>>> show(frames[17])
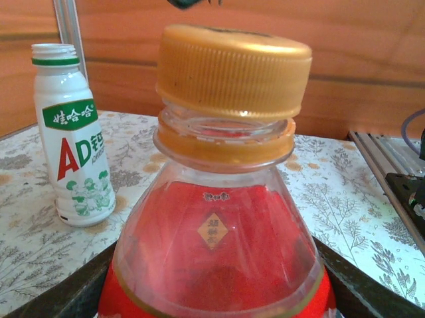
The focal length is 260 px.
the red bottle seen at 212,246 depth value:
0.064 meters.
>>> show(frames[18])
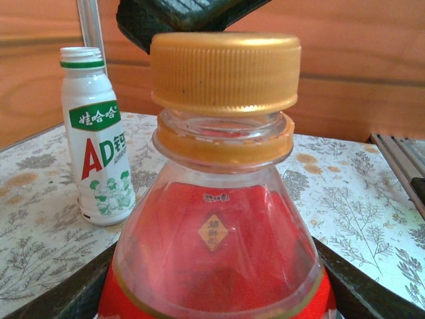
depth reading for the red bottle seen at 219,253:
0.063 meters.
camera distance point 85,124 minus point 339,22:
-0.273 meters.
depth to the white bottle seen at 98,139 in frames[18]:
0.266 meters.
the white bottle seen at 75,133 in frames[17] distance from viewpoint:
0.256 meters.
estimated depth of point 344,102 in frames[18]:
0.594 meters.
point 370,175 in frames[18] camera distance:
0.446 meters.
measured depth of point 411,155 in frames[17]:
0.525 meters.
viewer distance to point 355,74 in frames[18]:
0.564 meters.
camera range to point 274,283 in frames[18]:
0.061 meters.
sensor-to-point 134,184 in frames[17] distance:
0.394 meters.
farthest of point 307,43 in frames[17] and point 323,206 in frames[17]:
Point 307,43 in frames[17].
